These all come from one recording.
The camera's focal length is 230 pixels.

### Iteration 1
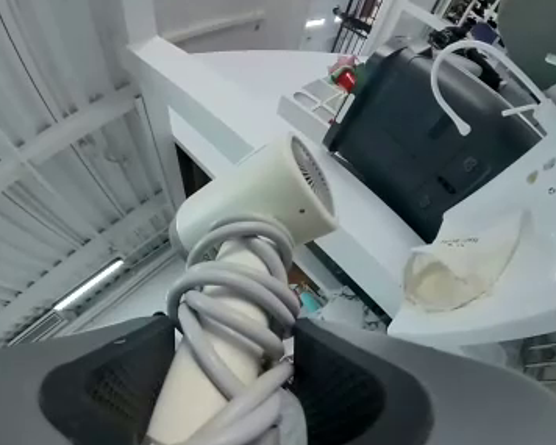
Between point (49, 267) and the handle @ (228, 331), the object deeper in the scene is point (49, 267).

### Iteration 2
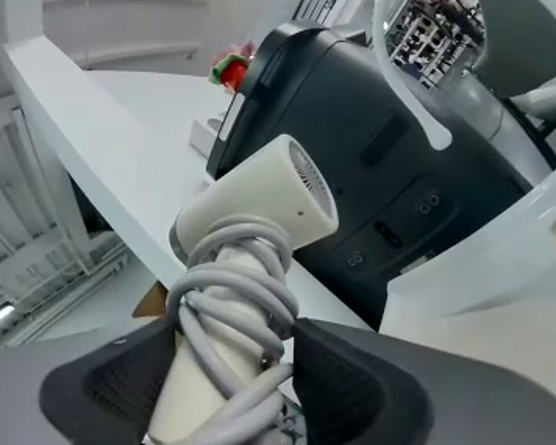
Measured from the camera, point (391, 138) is 0.46 m away.

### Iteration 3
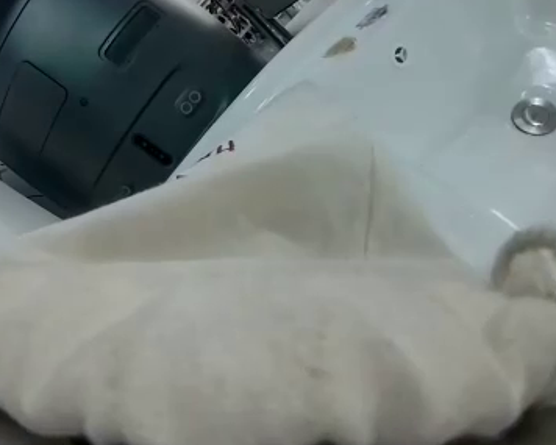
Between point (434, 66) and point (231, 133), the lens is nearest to point (434, 66).

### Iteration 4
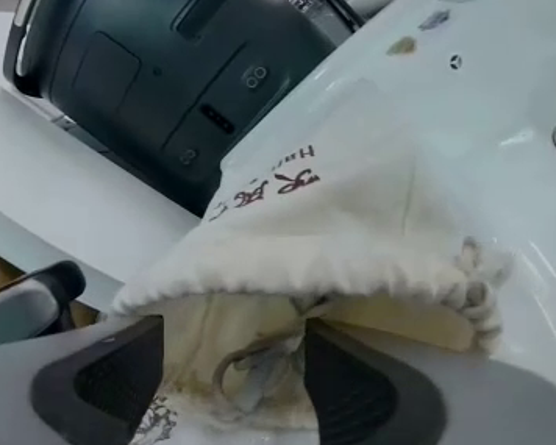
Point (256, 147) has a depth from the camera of 0.36 m.
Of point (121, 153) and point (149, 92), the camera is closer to point (149, 92).
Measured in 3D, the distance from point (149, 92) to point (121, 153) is 0.19 m.
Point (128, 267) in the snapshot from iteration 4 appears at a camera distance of 0.37 m.
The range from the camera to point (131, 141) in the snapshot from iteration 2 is 0.61 m.
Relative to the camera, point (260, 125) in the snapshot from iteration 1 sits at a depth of 1.00 m.
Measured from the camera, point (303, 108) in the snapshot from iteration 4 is 0.31 m away.
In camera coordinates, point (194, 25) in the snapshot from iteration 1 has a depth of 3.41 m.
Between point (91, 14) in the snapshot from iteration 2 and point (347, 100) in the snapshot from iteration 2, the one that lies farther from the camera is point (91, 14) in the snapshot from iteration 2.
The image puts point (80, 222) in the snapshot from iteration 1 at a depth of 2.07 m.
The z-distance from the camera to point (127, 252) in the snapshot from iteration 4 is 0.38 m.
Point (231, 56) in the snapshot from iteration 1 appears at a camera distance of 2.80 m.
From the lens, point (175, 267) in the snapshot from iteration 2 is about 0.51 m away.
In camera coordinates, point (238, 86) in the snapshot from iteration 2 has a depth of 0.48 m.
